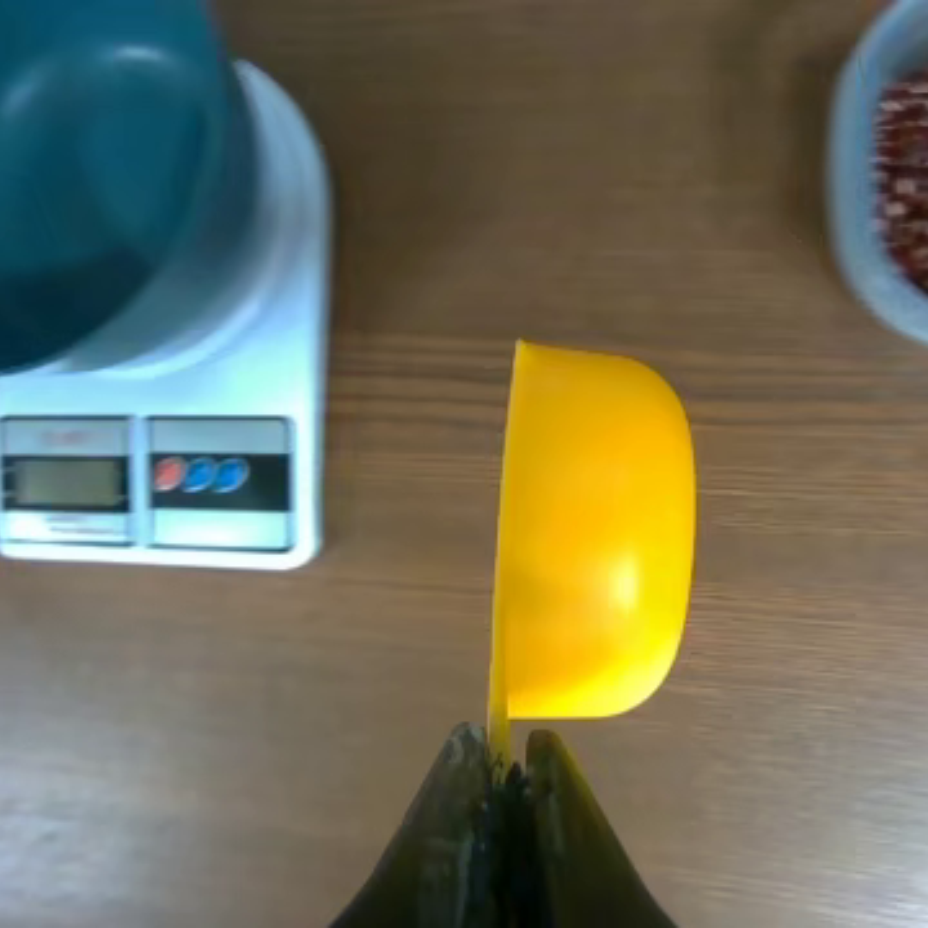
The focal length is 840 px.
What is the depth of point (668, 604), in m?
0.105
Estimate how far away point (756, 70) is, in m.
0.339
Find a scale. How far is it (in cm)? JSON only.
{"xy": [150, 452], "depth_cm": 35.3}
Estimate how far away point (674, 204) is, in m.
0.341
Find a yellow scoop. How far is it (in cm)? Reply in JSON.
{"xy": [596, 516], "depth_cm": 10.1}
